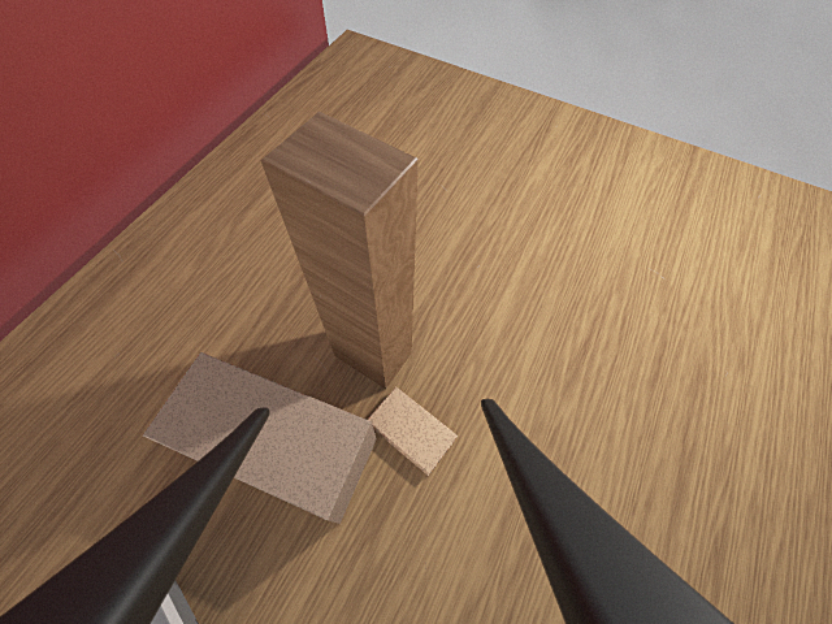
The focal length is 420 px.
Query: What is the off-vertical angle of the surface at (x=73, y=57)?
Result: About 0°.
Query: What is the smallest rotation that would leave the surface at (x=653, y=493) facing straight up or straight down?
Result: About 0°.
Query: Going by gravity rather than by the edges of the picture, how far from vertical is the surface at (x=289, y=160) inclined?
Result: About 90°.
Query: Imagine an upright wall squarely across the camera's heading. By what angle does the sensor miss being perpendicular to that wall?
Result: About 28°.
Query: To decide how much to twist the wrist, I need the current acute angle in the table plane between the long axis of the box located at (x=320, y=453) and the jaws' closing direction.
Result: About 24°.
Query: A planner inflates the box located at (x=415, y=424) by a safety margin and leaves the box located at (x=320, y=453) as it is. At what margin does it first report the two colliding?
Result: About 0.5 cm.
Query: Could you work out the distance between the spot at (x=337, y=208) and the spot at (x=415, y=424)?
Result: About 22.5 cm.
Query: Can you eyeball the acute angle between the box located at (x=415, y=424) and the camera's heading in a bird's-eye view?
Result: About 54°.
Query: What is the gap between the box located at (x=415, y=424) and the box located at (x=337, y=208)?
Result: About 0.8 cm.
